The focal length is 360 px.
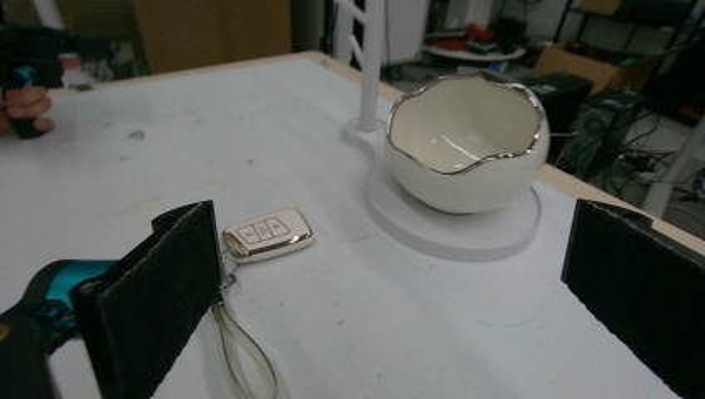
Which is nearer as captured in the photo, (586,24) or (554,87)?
(554,87)

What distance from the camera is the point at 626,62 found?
2.115m

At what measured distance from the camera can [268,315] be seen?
245mm

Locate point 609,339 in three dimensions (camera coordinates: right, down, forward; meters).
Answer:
(0.174, 0.096, 0.243)

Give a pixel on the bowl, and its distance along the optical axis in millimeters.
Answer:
(466, 140), 356 millimeters

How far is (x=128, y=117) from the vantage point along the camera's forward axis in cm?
47.0

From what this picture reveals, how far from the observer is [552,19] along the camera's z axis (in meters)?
2.836

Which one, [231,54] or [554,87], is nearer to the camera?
[554,87]

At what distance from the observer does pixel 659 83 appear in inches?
86.74

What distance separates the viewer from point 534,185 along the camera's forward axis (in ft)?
1.275

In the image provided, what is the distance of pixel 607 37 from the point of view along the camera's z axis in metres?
2.587

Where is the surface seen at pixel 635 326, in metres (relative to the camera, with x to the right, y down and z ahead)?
(0.055, 0.025, 0.069)

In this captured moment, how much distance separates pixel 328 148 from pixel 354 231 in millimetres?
147

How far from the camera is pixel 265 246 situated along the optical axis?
0.279m

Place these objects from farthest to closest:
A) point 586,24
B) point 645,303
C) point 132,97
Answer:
point 586,24 → point 132,97 → point 645,303

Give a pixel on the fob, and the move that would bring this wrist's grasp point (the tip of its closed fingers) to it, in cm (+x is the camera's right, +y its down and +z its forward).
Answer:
(268,233), offset (-7.5, 2.1, 17.6)

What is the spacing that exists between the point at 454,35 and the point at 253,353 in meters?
3.132

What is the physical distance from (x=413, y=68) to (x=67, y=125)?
2.687 m

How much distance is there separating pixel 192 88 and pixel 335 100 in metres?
0.224
